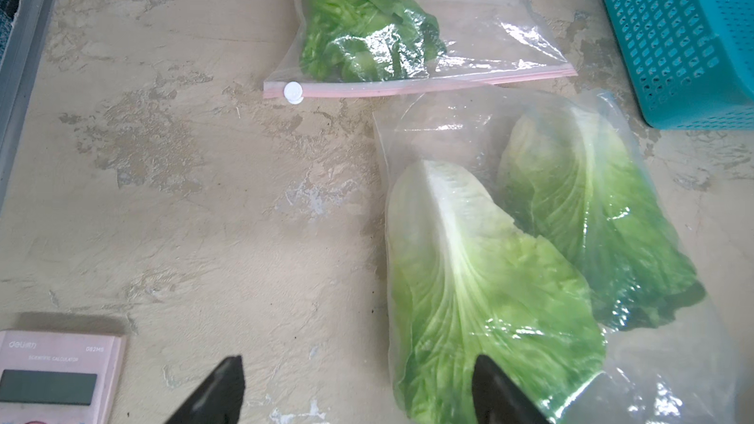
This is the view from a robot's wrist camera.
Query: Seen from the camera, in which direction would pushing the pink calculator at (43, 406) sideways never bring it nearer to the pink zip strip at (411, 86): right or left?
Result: left
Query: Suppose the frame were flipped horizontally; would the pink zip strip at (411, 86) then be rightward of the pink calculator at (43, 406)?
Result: no
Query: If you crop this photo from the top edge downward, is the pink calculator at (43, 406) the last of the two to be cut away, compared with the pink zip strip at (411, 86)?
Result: yes
